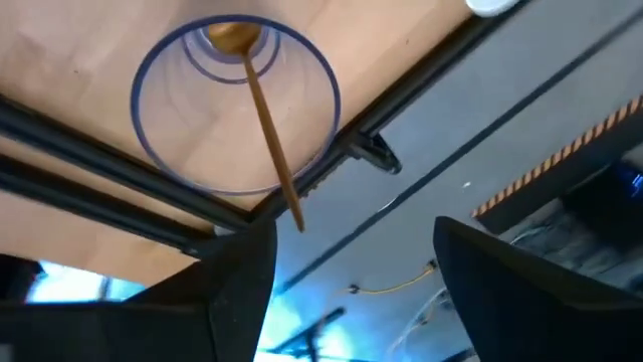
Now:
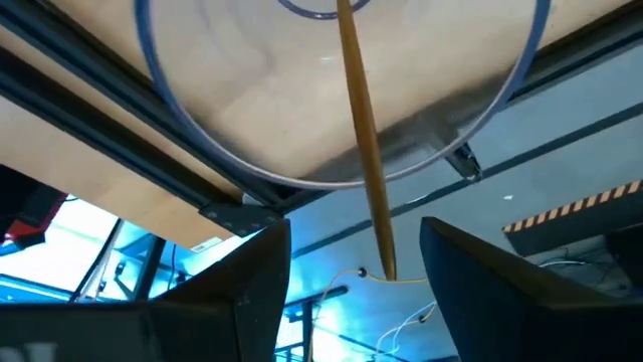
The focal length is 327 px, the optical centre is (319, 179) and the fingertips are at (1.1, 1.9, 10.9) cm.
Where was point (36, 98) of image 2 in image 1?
[34, 186]
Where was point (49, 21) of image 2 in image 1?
[46, 128]
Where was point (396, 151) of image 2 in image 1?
[329, 165]
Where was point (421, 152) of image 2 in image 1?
[347, 161]
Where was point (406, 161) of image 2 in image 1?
[339, 171]
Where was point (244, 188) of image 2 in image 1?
[215, 221]
